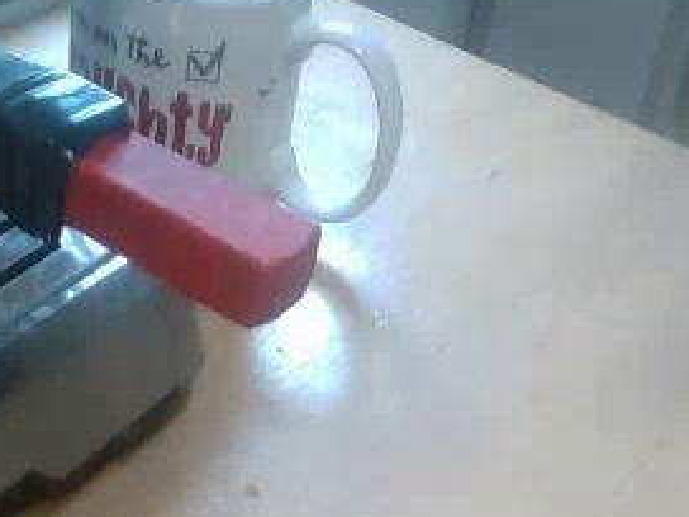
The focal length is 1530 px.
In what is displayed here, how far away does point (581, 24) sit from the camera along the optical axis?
1.461 m

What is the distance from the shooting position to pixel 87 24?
534mm

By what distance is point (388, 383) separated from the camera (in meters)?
0.513

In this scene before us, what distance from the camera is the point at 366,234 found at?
0.588 m

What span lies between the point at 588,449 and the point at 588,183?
17.8 centimetres

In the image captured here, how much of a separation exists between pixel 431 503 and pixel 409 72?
11.33 inches

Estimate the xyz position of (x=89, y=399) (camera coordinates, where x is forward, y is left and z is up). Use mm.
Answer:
(429, 71, -39)

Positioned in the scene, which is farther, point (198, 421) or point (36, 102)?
point (198, 421)

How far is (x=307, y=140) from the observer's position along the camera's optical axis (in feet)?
2.096

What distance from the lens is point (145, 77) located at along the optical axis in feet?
1.732

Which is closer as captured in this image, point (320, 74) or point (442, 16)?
point (320, 74)

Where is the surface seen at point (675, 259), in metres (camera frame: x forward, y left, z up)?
(0.611, -0.132, 0.000)

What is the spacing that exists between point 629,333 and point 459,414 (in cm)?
9.0

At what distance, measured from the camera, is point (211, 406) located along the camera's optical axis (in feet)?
1.599

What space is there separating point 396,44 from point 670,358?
0.784 feet

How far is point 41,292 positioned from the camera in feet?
1.397

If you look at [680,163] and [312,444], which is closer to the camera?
[312,444]
